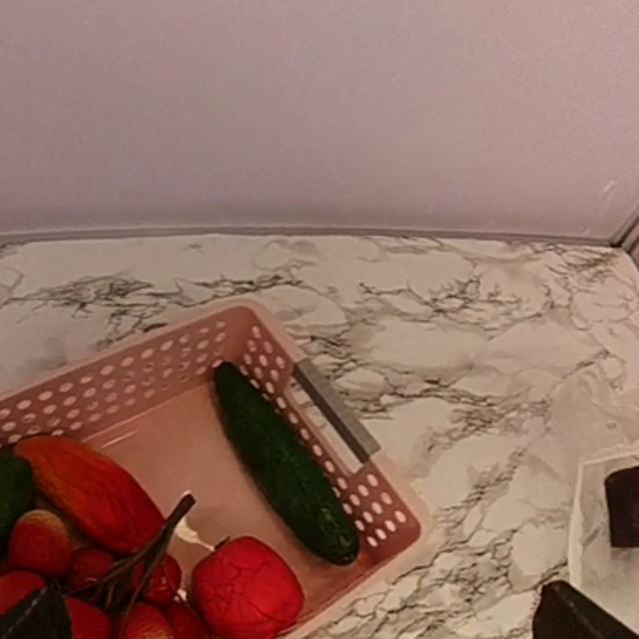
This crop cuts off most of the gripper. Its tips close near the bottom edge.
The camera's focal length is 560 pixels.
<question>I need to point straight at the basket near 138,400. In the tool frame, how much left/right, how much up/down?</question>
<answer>Shift 118 millimeters left and 128 millimeters down.</answer>
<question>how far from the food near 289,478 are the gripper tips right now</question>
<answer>It's 279 millimeters.</answer>
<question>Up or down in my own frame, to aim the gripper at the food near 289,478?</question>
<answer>It's down.</answer>
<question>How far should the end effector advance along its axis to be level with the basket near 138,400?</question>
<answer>286 millimeters or so.</answer>
